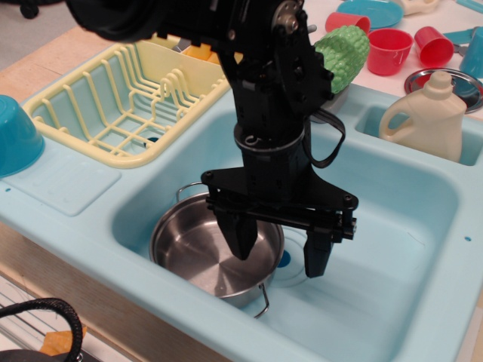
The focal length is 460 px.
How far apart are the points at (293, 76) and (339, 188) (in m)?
0.088
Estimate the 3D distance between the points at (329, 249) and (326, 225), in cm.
1.7
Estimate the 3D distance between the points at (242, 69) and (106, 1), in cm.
11.2
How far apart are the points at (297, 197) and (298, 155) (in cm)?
2.5
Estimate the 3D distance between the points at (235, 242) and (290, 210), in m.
0.049
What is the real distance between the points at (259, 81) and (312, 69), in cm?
2.7
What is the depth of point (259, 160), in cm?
26.1
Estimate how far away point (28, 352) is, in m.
0.263
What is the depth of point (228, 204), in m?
0.301
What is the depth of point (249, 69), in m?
0.241
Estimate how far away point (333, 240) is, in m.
0.287
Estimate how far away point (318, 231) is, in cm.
27.6
